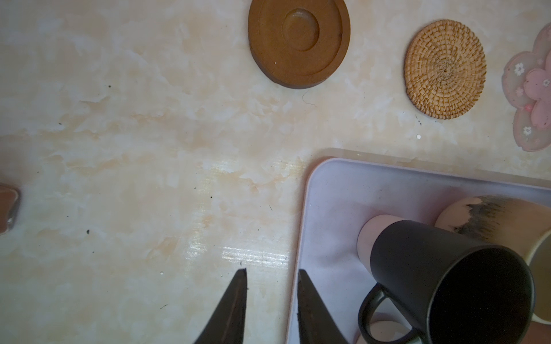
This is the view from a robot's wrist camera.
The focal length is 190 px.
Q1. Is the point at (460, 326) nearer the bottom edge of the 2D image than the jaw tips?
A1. yep

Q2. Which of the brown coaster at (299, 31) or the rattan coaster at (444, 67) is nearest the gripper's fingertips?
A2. the brown coaster

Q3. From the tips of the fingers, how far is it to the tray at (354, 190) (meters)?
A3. 0.168 m

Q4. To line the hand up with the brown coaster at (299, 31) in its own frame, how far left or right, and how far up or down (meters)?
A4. right: 0.033 m and up: 0.118 m

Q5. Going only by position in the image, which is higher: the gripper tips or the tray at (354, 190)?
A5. the tray at (354, 190)

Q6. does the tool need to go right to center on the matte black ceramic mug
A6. yep

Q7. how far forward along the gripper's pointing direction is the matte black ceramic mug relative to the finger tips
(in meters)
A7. 0.048 m

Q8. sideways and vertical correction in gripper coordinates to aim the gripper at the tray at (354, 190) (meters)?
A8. right: 0.101 m and down: 0.036 m

